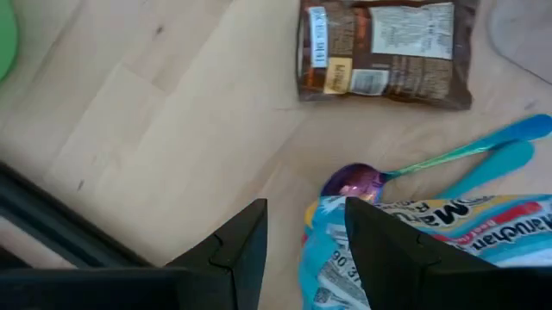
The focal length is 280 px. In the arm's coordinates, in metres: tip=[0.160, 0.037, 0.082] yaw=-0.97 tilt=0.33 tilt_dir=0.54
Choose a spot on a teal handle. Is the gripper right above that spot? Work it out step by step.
Teal handle: at (511, 158)
Spot straight below the gripper: (291, 184)
Gap right in the image ≈ 0.144 m
Gap up in the image ≈ 0.018 m
Image right, in the arm's axes = (cos(yaw), sin(yaw)) = (cos(-0.97), sin(-0.97)) = (0.565, -0.825)
Image up, in the arm's axes = (-sin(yaw), cos(yaw)) = (0.825, 0.565)
Move = gap right · image right + gap up · image up = 0.144 · (0.565, -0.825) + 0.018 · (0.825, 0.565) = (0.096, -0.109) m
Goal = tip + move = (0.160, 0.037) + (0.096, -0.109) = (0.256, -0.072) m
Distance to move = √(0.096² + (-0.109)²) = 0.145 m
Lined up (within 0.02 m)? 0.145 ≥ 0.02, so no
